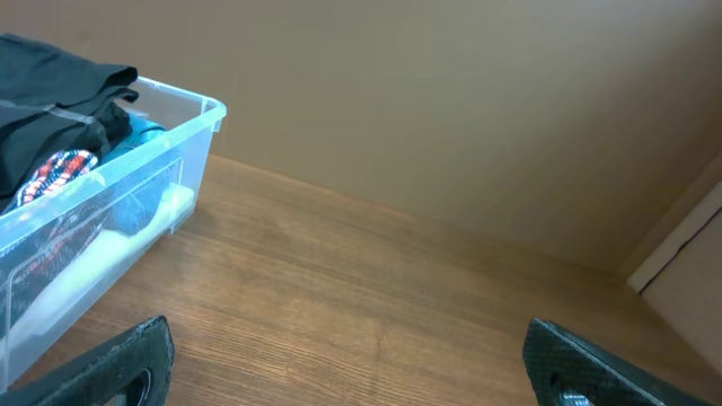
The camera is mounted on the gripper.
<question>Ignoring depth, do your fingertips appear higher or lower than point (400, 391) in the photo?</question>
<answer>higher</answer>
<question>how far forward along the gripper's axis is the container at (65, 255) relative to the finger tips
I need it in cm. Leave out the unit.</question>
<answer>13.1</answer>
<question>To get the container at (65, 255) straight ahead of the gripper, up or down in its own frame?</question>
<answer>down</answer>
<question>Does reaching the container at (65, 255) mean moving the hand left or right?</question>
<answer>left</answer>
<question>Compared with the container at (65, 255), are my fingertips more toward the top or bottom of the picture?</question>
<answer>bottom</answer>
